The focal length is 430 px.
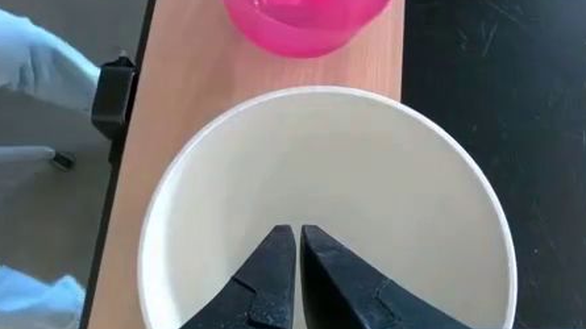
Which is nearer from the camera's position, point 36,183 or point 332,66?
point 332,66

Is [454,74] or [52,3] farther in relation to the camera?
[52,3]

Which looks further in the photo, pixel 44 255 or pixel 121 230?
pixel 44 255

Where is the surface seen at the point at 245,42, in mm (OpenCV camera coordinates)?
(-36, -92, 325)

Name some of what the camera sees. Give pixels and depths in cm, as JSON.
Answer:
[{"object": "white bowl", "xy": [345, 178], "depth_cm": 20.9}]

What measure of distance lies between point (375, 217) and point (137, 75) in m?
0.21

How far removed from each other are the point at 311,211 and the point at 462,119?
0.21 m

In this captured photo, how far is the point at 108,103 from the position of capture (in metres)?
0.30

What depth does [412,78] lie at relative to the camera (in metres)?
0.38

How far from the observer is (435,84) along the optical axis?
381mm

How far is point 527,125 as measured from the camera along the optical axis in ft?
1.24

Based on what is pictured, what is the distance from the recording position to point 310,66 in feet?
1.07

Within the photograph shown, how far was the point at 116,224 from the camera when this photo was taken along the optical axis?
0.929 feet

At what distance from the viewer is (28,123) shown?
109.4 centimetres

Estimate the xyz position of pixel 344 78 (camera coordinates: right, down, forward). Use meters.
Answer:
(0.038, -0.064, 0.326)

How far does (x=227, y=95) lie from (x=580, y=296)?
0.31 m

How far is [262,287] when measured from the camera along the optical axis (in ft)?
0.23

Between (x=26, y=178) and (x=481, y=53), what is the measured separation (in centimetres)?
108.5
